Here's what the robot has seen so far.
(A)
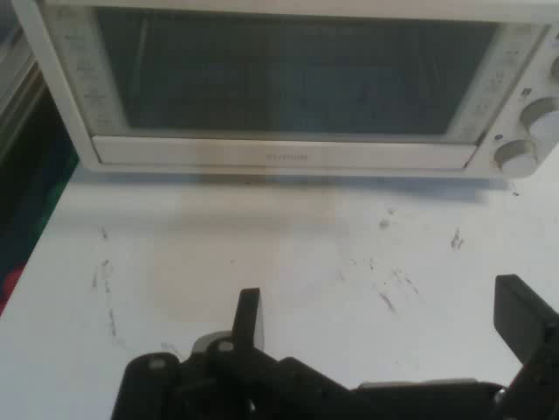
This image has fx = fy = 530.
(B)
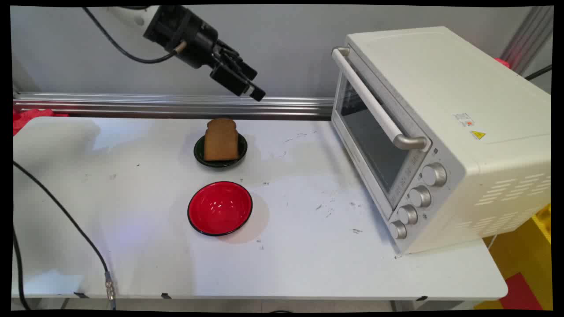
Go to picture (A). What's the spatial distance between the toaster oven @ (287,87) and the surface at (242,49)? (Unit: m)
0.061m
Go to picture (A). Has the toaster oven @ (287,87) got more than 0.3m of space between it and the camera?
Yes
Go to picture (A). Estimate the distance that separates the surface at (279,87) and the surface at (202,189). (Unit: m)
0.167m
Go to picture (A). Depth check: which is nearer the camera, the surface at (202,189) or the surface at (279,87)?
The surface at (279,87)
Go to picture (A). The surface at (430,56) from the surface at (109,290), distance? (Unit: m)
0.374m
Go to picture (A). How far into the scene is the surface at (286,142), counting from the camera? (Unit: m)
0.546m
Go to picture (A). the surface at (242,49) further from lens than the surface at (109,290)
No
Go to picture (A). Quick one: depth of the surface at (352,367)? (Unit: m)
0.502m
